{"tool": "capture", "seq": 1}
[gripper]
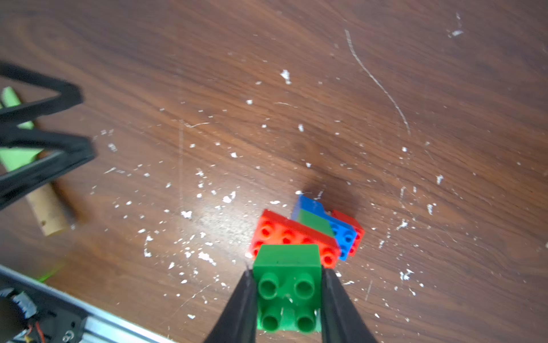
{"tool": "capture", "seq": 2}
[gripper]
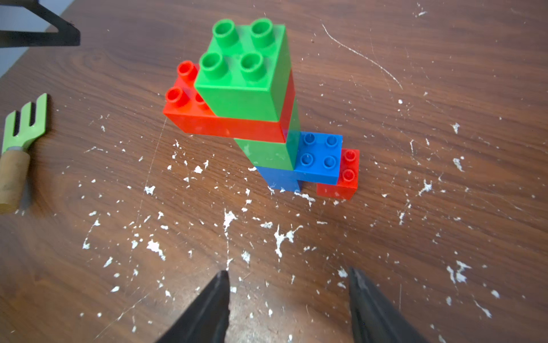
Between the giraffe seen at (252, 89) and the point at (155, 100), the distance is 26.8 cm.
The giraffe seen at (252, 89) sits 7.2 cm from the camera.
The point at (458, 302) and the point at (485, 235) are 5.4 cm apart.
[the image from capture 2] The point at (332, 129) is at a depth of 21.0 cm.
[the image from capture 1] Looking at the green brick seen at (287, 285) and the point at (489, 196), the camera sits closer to the green brick seen at (287, 285).
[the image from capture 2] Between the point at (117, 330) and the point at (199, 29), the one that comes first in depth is the point at (117, 330).
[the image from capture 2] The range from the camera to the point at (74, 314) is 19.1 cm.
